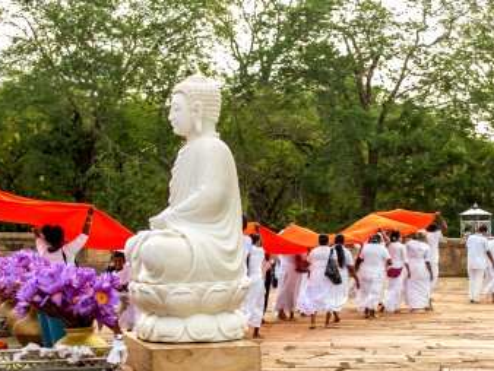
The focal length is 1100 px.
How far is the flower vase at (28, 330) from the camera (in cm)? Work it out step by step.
Edge pixels: (27, 313), (27, 344)
Actual span ≈ 16.7 cm
Apparent span = 344 − 313 = 31 px
Depth = focal length × actual span ÷ apparent span = 1100 × 16.7 ÷ 31 = 592.6 cm
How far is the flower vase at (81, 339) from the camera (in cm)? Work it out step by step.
Edge pixels: (59, 340), (108, 350)
Actual span ≈ 24.0 cm
Apparent span = √((108 − 59)² + (350 − 340)²) = 50 px
Depth = focal length × actual span ÷ apparent span = 1100 × 24.0 ÷ 50 = 528.0 cm
